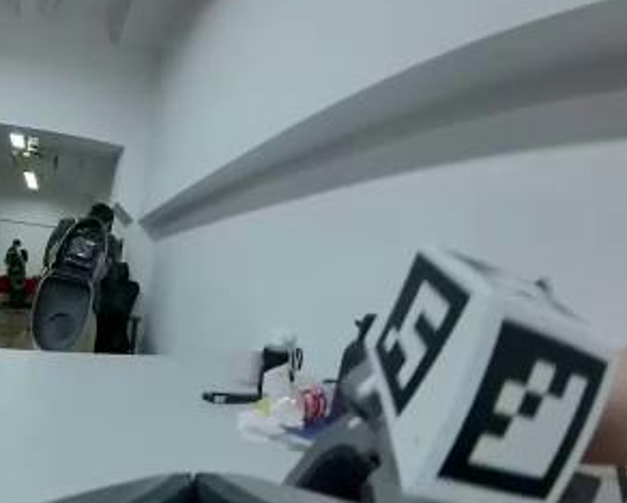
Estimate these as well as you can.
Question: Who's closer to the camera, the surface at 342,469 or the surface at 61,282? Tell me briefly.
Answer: The surface at 342,469.

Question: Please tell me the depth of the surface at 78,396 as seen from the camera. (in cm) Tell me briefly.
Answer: 43.0 cm from the camera.

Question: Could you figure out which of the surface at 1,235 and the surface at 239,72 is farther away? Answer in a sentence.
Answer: The surface at 1,235 is the more distant one.

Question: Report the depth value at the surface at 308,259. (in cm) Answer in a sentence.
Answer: I'd estimate 106.8 cm.

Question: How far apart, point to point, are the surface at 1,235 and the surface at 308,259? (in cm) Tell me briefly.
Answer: Close to 483.0 cm.

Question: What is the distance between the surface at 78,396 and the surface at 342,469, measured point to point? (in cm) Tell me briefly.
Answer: Looks like 52.4 cm.

